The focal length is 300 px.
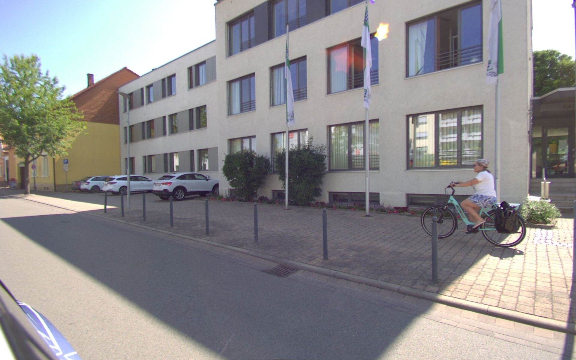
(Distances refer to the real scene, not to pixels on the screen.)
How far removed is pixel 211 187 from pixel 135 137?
16.7m

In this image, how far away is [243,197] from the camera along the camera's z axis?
14.6 metres

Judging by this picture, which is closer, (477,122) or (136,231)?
(136,231)

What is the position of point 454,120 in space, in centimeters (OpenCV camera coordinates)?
(585, -194, 1024)

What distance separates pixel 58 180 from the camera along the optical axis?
95.2 feet

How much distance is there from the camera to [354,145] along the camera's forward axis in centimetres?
1264

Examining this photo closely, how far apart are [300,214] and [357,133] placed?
451 centimetres

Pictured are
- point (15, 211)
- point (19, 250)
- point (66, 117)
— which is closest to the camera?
point (19, 250)

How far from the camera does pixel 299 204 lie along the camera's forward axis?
1235 cm

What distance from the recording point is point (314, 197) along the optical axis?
1217 centimetres

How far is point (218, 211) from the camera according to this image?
473 inches

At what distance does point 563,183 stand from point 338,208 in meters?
9.44

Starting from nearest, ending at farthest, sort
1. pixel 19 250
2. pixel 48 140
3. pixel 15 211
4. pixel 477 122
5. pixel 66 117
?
pixel 19 250
pixel 477 122
pixel 15 211
pixel 48 140
pixel 66 117

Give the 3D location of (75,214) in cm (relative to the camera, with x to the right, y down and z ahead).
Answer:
(-892, 148, 1285)

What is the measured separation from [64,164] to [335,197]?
27.8 m

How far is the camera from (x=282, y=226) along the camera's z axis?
334 inches

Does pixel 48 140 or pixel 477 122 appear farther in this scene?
pixel 48 140

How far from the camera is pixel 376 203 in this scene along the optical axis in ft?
38.3

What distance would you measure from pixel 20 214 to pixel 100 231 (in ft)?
23.4

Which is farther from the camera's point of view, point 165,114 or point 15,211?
point 165,114

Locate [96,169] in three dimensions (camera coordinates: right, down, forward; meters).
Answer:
(-19.68, -0.92, 31.50)

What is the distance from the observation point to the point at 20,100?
23325 millimetres

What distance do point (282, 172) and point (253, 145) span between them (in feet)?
14.8
